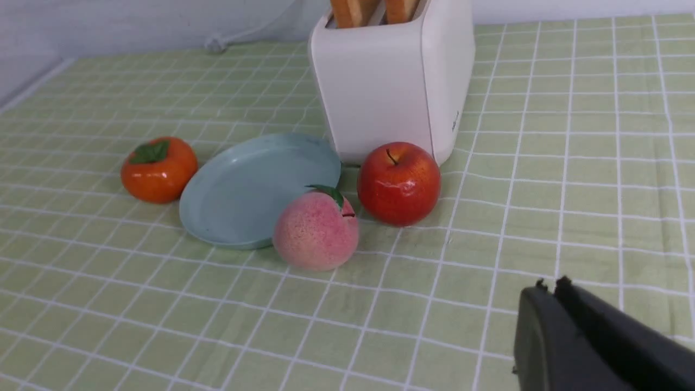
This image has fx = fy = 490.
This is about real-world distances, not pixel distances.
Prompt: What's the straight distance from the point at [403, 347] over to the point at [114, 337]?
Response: Close to 11.0 in.

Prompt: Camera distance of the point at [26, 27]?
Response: 43.8 in from the camera.

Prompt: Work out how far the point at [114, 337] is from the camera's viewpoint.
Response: 18.6 in from the camera.

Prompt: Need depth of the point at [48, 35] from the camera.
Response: I'd estimate 43.6 in.

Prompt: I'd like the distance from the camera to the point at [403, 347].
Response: Somewhere near 15.6 in.

